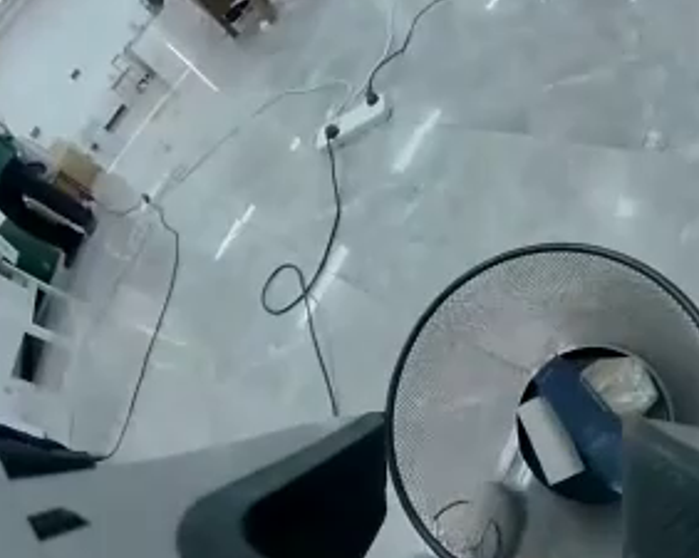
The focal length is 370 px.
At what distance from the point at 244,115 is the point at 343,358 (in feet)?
4.476

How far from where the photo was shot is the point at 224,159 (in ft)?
5.056

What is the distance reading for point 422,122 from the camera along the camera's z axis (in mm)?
834

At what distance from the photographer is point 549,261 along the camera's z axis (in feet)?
0.839

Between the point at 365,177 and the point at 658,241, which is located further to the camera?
the point at 365,177

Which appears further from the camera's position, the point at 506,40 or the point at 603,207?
the point at 506,40

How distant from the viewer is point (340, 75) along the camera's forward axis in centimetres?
124.3

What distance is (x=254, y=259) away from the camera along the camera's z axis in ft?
3.402

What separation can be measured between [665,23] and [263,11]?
257.7 cm

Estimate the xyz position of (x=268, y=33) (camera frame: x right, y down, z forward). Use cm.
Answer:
(-61.6, -152.6, 226.5)

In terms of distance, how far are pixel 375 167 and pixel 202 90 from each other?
2287 millimetres

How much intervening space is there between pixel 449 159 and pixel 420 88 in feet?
1.034

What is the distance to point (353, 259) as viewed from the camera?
0.783 m

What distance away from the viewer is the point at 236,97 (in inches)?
74.36

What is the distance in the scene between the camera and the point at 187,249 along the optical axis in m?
1.378

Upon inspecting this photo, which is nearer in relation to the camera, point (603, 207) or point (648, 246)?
point (648, 246)

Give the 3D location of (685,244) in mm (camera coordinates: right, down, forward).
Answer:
(441, -41, 365)
